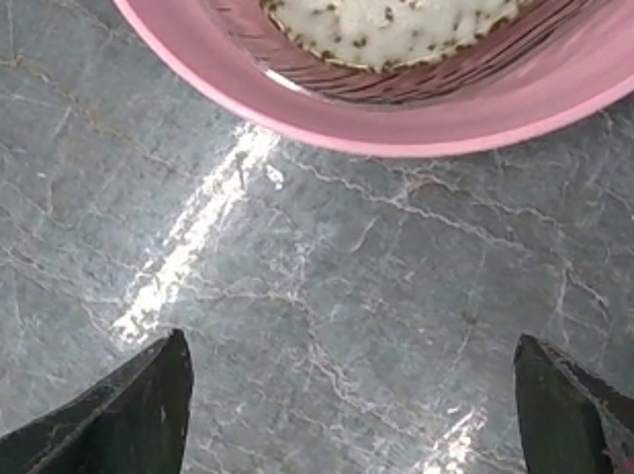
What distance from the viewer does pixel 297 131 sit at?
0.209 meters

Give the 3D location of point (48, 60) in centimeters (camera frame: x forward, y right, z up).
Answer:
(26.3, -8.6, 5.7)

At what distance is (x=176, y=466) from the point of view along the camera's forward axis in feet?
0.451

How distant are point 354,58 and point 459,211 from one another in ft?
0.172

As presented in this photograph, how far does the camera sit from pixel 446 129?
0.200 metres

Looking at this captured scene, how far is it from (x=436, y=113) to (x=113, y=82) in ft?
0.360

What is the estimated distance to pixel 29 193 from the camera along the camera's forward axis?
0.270 meters

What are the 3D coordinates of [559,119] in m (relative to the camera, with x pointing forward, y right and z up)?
(0.189, 0.058, 0.028)

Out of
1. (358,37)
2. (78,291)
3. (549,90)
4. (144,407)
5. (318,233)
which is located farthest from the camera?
(78,291)

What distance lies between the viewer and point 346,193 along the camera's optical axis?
0.237m

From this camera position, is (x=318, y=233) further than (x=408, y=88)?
Yes

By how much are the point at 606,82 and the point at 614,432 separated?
0.115 metres

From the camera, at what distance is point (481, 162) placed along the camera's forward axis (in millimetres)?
224

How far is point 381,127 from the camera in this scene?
0.207 metres

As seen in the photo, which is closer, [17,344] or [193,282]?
[193,282]

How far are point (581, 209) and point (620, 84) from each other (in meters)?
0.044

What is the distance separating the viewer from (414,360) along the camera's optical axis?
0.236 m

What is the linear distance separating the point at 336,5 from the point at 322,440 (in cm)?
13.0

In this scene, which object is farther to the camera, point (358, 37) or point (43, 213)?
point (43, 213)

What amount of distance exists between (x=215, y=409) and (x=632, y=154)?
148 millimetres

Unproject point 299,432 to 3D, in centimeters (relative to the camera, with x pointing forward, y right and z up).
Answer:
(25.0, -0.5, -6.1)

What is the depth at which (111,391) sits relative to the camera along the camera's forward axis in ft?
0.380

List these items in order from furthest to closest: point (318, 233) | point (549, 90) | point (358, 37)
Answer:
point (318, 233) > point (358, 37) > point (549, 90)
